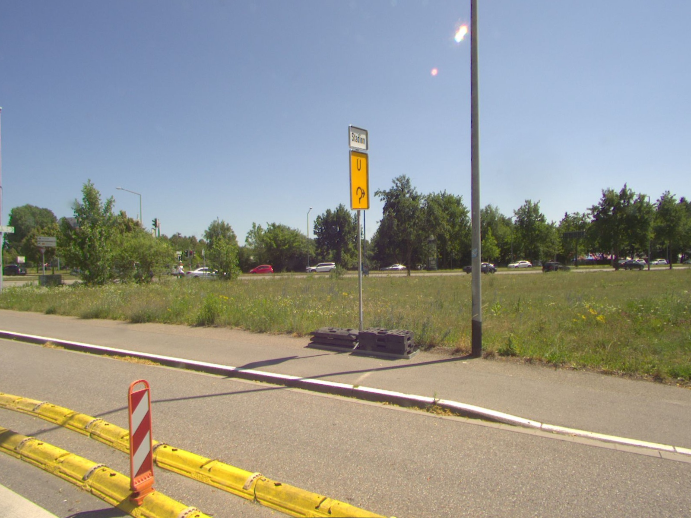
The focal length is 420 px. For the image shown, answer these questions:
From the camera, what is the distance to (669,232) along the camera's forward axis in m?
57.5

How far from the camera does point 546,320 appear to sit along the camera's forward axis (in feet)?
32.1

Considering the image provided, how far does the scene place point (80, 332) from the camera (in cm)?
922

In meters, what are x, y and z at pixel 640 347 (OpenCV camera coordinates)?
(4.45, 1.28, 6.51)

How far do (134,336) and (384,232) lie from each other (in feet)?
126

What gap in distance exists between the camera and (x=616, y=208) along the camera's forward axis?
54.0 m

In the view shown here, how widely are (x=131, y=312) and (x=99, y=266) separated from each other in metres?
15.7

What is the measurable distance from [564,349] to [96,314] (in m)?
11.5

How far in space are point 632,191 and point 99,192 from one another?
57.2 m

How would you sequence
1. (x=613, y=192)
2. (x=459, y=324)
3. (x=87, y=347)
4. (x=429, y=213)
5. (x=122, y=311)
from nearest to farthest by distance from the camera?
(x=87, y=347) → (x=459, y=324) → (x=122, y=311) → (x=429, y=213) → (x=613, y=192)

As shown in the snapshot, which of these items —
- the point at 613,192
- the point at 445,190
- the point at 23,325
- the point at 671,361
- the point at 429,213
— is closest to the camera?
the point at 671,361

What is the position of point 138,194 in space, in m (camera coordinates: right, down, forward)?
(-24.71, -7.46, 50.09)

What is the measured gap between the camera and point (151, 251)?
2671cm

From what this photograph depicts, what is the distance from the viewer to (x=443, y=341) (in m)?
7.07

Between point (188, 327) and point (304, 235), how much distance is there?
66.9m

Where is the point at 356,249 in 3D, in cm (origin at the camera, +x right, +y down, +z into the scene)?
(190, -155, 7244)

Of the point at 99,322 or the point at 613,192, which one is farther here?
the point at 613,192

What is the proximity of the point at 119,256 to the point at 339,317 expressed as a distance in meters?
21.2

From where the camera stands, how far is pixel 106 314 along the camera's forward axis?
11.6 m

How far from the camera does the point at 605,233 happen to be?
5506 centimetres

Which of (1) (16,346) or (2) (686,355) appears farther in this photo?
(1) (16,346)

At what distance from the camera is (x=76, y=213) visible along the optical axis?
23.6 metres

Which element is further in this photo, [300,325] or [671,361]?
[300,325]
